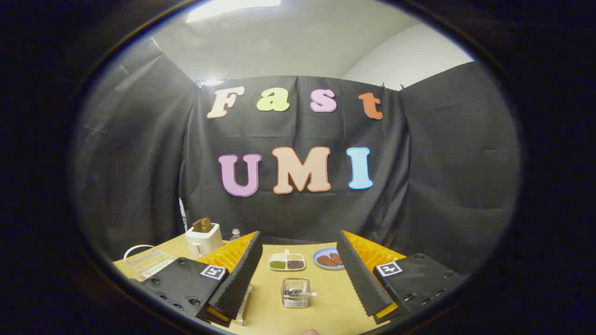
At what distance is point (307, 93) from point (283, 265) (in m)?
1.31

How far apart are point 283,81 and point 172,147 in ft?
3.69

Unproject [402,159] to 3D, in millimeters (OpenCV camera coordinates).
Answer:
(790, -122, 984)

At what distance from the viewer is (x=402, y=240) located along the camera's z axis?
0.88 meters

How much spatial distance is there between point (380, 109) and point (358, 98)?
0.712 feet

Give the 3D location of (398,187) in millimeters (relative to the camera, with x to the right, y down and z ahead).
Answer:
(725, 116, 951)

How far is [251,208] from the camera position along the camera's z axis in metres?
0.94

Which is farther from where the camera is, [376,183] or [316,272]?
[376,183]

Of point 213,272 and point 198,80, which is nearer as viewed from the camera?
point 213,272

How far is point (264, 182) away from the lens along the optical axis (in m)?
0.96

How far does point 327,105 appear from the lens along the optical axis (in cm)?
106.2

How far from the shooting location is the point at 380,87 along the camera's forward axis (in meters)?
1.10

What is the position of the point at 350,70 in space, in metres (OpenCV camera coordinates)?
(0.955, -2.231, 2.111)

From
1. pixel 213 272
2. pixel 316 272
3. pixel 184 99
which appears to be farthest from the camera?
pixel 184 99

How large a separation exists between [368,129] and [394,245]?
1098mm

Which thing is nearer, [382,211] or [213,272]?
[213,272]

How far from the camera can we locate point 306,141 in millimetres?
1012

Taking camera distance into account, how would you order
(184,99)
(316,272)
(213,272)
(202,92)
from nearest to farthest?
(213,272), (316,272), (184,99), (202,92)

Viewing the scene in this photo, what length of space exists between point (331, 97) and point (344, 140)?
1.442 feet

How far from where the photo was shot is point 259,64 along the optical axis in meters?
1.95

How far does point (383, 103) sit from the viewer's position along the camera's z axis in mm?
1069

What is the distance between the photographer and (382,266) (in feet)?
0.22

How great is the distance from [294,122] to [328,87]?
1.673ft
